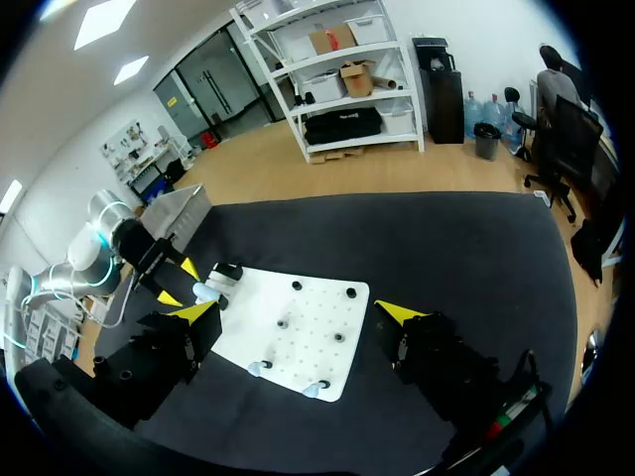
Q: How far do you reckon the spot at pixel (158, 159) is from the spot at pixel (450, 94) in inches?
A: The straight-line distance between the spot at pixel (158, 159) and the spot at pixel (450, 94) is 202.4 inches.
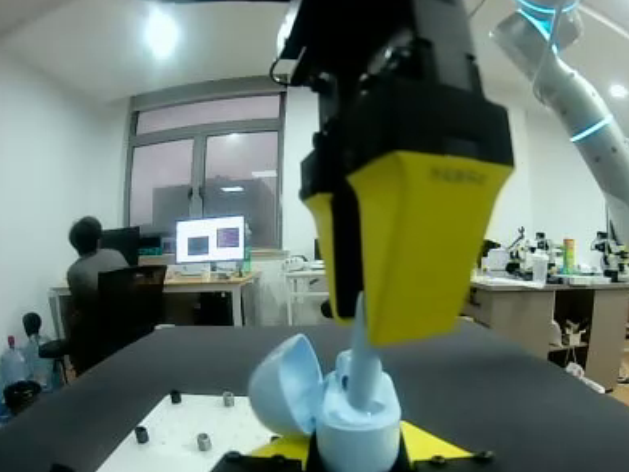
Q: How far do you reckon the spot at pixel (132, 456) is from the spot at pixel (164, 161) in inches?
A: The straight-line distance between the spot at pixel (132, 456) and the spot at pixel (164, 161) is 127.7 inches.
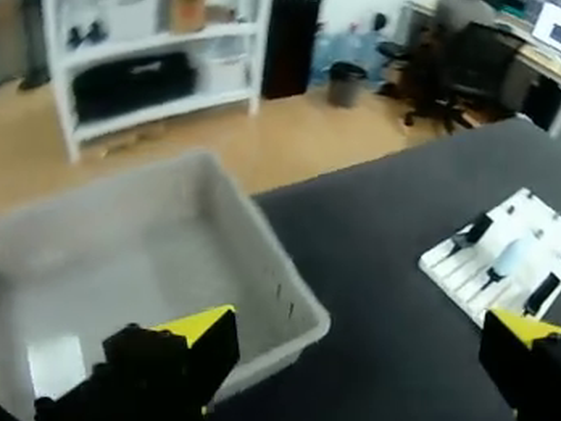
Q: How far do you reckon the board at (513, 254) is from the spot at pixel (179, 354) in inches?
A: The straight-line distance between the board at (513, 254) and the spot at pixel (179, 354) is 14.1 inches.
